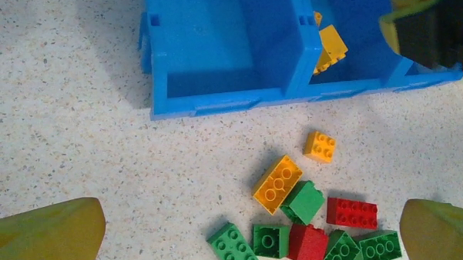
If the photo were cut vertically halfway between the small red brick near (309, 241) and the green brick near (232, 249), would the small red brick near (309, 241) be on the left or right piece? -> right
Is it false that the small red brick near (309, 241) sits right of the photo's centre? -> no
